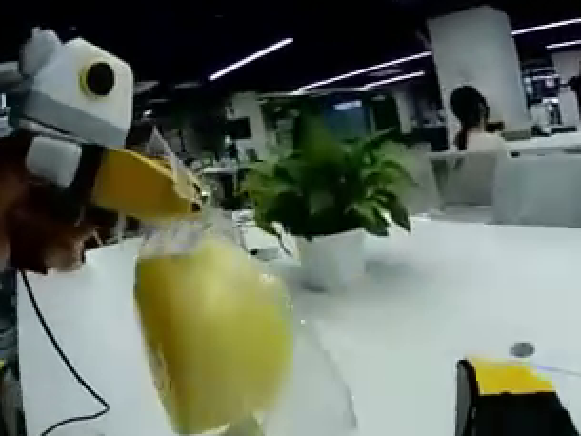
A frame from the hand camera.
Work out which of the point at (x=402, y=58) and the point at (x=313, y=267) is closer to the camera.
(A) the point at (x=313, y=267)
(B) the point at (x=402, y=58)
(A)
What's the distance to the point at (x=513, y=90) from the camera position?
(A) 168 inches
(B) 288 inches
(A)
Farther one, the point at (x=252, y=330) or the point at (x=513, y=191)?
(A) the point at (x=252, y=330)
(B) the point at (x=513, y=191)
(B)
From this vantage point, how far off is the point at (x=147, y=170)?
(A) 30 inches
(B) 10 inches
(C) 6 inches
(D) 17 inches
(C)
How far into the scene is the point at (x=90, y=427), counting from the camera?
(A) 18 inches
(B) 8 inches
(C) 12 inches
(D) 5 inches
(A)
